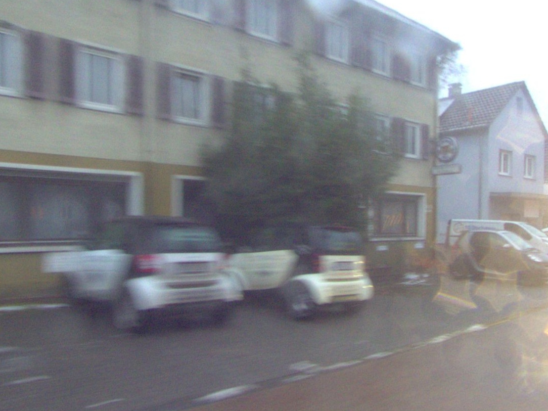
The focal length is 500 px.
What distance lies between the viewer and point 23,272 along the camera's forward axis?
9.03 m

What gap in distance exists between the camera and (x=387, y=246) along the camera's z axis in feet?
55.3

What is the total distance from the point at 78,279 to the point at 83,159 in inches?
128

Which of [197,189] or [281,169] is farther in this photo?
[197,189]

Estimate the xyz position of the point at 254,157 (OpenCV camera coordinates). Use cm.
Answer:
(-43, -97, 1073)

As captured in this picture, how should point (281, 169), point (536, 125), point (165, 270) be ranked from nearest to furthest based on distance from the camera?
point (165, 270) < point (281, 169) < point (536, 125)

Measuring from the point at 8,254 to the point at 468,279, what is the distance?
12.3 meters

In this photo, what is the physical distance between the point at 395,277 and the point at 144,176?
724 centimetres

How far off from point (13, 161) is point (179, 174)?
3.61 meters

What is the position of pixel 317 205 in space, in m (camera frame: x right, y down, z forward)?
(0.92, 0.01, 11.05)

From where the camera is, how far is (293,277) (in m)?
8.26

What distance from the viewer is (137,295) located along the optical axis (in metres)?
6.32

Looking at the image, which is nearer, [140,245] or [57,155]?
[140,245]

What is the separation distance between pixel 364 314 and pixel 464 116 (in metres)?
21.2

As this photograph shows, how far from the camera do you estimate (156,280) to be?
250 inches

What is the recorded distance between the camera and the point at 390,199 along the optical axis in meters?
17.7

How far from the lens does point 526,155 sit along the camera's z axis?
92.5ft

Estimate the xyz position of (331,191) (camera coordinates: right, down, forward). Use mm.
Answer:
(1254, -279, 11324)

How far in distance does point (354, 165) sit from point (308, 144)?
3.77ft

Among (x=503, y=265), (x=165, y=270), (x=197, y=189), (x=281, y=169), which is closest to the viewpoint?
(x=165, y=270)

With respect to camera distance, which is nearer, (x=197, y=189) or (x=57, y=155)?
(x=57, y=155)

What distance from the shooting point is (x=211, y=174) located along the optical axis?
11.7m

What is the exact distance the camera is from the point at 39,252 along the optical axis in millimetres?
9309
